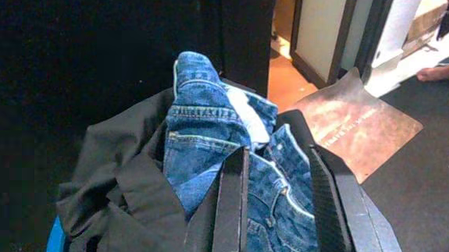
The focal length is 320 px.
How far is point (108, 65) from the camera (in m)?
0.347
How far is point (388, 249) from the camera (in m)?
0.069
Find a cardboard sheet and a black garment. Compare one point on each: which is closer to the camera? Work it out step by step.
Cardboard sheet: pixel (356, 122), depth ≈ 106.4 cm
Black garment: pixel (115, 227), depth ≈ 20.6 cm
Comparison: 20.6 < 106.4
Answer: black garment
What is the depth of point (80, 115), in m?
0.359
